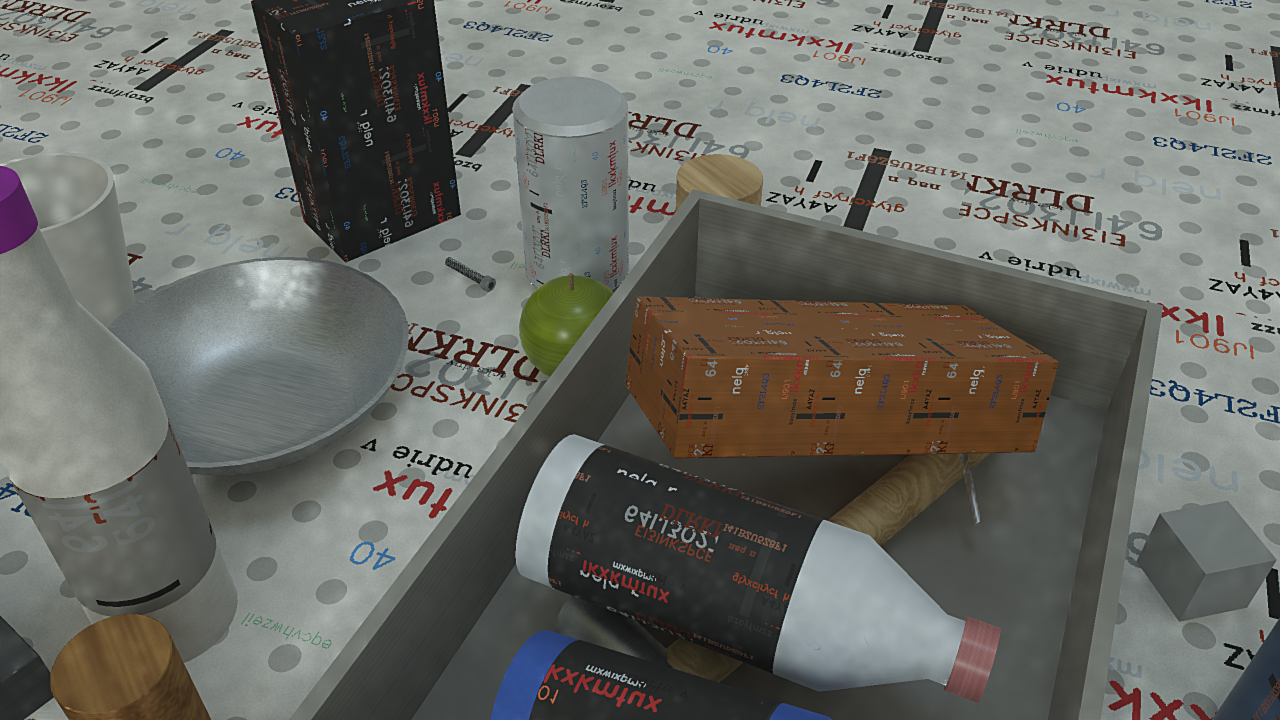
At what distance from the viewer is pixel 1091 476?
568 mm

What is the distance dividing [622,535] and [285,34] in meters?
0.367

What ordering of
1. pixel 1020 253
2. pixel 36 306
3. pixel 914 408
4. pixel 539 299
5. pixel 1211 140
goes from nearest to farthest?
1. pixel 36 306
2. pixel 914 408
3. pixel 539 299
4. pixel 1020 253
5. pixel 1211 140

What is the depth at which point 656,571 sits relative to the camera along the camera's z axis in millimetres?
430

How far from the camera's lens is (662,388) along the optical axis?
0.484 metres

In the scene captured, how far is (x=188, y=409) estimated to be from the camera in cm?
60.1

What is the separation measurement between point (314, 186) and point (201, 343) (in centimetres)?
12.7

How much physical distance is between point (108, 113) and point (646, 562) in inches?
25.74

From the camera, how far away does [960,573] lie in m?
0.521

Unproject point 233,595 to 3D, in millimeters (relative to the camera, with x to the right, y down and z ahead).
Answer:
(-188, 109, 505)

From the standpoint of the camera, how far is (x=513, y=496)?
0.498 m

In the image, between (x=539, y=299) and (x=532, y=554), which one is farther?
(x=539, y=299)

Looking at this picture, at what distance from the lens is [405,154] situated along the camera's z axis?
2.276 ft

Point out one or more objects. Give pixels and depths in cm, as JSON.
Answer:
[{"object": "can", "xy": [573, 179], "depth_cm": 61.8}, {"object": "bowl", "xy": [266, 358], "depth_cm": 63.3}]

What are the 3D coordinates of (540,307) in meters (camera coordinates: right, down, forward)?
(-0.054, -0.029, 0.594)

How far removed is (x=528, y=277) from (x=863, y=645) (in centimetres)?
35.5

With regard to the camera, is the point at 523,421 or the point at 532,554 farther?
the point at 523,421

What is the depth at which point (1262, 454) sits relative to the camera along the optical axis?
584 millimetres
